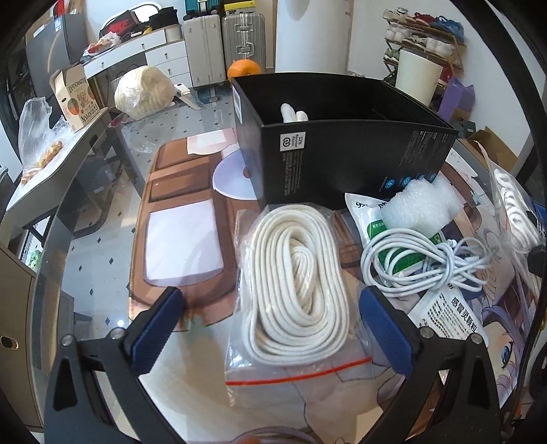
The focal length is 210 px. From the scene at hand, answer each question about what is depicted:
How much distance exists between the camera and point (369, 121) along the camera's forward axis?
95 mm

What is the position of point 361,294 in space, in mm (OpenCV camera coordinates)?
(50, 37, 106)

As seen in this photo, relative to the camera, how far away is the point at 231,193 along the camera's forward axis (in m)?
0.165

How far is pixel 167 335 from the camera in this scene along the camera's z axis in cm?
8.4

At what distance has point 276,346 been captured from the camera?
0.093 metres

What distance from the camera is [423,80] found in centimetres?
22.0

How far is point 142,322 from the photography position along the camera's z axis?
0.231ft

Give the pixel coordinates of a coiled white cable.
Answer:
(421,263)

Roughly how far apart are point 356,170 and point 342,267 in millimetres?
63

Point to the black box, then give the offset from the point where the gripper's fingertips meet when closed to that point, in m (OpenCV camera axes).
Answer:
(342, 154), offset (0.040, -0.077, -0.020)

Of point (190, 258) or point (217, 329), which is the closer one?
point (217, 329)

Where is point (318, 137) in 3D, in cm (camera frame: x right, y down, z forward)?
(2.3, -4.5, 9.8)

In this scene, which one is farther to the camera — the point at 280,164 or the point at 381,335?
the point at 280,164

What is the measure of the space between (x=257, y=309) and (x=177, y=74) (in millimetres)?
1959

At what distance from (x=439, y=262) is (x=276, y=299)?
111mm

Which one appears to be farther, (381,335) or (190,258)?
(190,258)

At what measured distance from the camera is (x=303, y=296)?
3.98 inches

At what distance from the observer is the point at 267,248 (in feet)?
0.375
